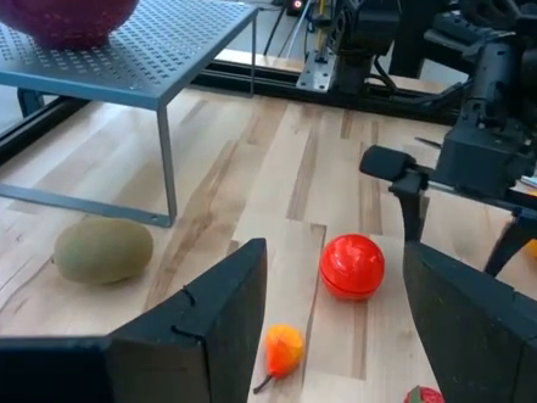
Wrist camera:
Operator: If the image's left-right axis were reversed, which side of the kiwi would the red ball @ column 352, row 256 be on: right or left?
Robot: left
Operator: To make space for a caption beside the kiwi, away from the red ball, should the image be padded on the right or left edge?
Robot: left
